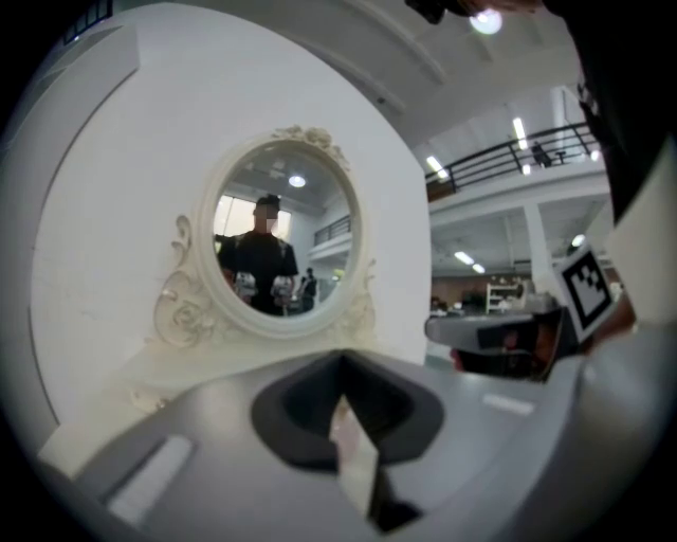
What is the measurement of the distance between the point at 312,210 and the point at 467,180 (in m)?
3.544

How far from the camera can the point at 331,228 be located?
53.8 cm

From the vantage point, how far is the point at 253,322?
353 millimetres

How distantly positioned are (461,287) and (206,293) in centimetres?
713.8

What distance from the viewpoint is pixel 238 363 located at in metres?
0.323

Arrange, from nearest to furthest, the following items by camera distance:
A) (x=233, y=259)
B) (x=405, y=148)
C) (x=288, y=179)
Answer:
(x=233, y=259)
(x=288, y=179)
(x=405, y=148)

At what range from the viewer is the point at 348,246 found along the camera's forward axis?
0.565 m

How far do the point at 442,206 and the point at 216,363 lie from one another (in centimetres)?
332.7

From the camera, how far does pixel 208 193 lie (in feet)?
0.975

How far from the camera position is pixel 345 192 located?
1.852 feet

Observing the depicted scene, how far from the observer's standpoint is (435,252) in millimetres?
4229

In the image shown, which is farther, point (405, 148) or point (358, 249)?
point (405, 148)

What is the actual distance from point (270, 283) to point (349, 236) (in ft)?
1.038

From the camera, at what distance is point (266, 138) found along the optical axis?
14.57 inches

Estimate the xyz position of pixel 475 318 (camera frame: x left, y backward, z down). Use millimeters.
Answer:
(-122, -115, 42)

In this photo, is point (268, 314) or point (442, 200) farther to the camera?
point (442, 200)

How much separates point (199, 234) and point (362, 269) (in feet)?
1.574

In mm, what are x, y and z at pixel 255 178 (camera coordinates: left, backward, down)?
(246, -398, -274)

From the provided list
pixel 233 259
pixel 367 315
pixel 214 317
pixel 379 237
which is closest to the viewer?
pixel 214 317

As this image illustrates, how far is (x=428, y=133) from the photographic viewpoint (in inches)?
130.26

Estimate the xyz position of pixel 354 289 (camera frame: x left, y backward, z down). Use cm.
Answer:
(-5.2, -53.0, 6.0)

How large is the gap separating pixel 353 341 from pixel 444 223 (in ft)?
9.769

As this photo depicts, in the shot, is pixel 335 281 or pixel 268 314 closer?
pixel 268 314
